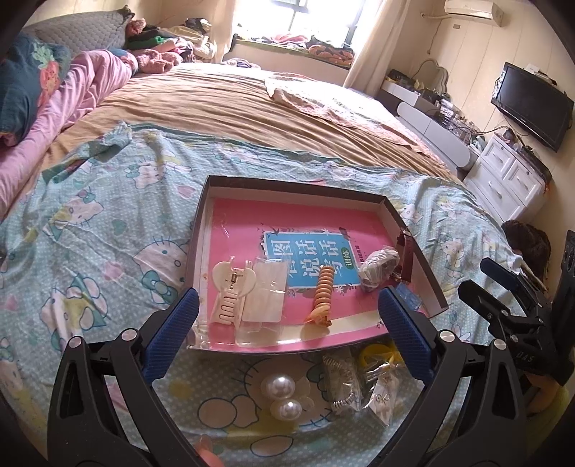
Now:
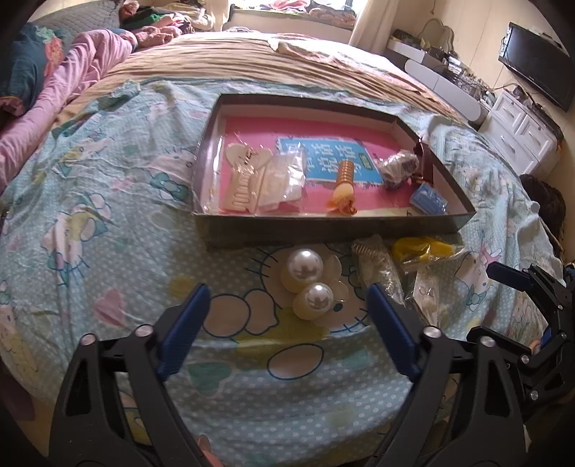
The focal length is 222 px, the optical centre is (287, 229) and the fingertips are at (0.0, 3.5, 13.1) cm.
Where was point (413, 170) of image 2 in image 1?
[392, 268]
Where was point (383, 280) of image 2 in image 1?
[346, 391]
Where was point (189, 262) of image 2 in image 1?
[184, 369]
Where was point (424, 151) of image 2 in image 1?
[406, 243]
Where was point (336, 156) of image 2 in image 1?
[319, 255]
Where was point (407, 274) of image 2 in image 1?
[368, 382]
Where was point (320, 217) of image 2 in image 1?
[296, 342]
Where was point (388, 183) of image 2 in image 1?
[366, 287]
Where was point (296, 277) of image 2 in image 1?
[272, 395]
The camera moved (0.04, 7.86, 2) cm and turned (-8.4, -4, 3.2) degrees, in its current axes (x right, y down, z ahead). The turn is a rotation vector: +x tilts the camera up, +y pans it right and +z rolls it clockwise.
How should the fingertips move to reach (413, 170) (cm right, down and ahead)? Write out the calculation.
In image 1: (392, 268)
Lens distortion: too large to triangulate
Depth ~ 23.9 cm
Right of the camera ~ 15.8 cm
Down from the camera ~ -7.4 cm
From the fingertips = (right, down, depth) - fingertips = (15.8, -7.4, 23.9) - (0.0, 3.5, 13.1) = (15.8, -10.9, 10.8) cm
Between the fingers? no
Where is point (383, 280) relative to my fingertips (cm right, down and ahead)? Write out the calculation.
In image 1: (346, 391)
Lens distortion: too large to triangulate
Depth ~ 14.7 cm
Right of the camera ~ 7.0 cm
Down from the camera ~ 3.7 cm
From the fingertips = (right, down, depth) - fingertips = (7.0, 3.7, 14.7) - (0.0, 3.5, 13.1) = (7.0, 0.2, 1.6) cm
Between the fingers? no
